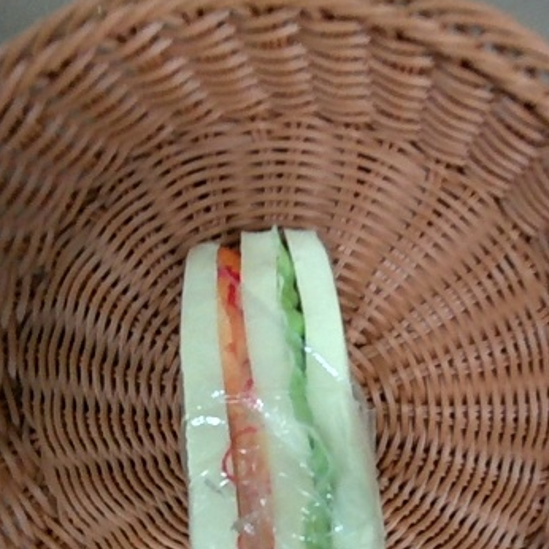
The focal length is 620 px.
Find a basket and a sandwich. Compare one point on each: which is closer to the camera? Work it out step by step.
Basket: at (529, 283), depth ≈ 23.0 cm
Sandwich: at (286, 518), depth ≈ 15.9 cm
Compare the depths: 15.9 < 23.0
Closer: sandwich
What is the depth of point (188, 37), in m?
0.186
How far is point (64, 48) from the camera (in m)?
0.177
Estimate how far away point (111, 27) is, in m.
0.177
